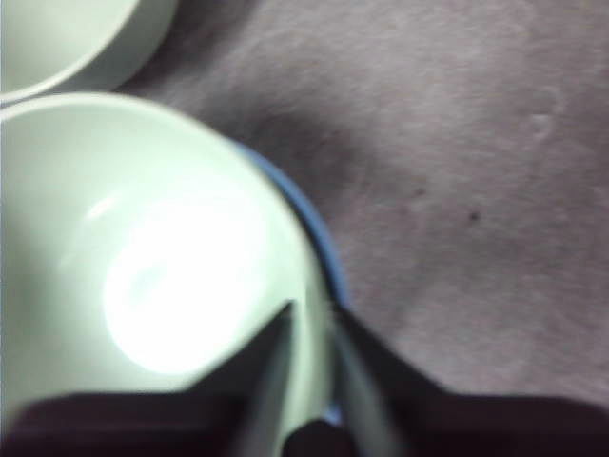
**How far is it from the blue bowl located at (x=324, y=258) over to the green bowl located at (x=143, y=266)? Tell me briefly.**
About 7.8cm.

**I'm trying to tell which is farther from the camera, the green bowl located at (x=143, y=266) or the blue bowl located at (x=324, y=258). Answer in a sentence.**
The farther one is the green bowl.

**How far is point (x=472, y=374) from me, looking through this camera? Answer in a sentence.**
The depth is 17.8cm.

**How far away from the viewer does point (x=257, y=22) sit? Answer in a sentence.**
The camera is 20.1cm from point (x=257, y=22).

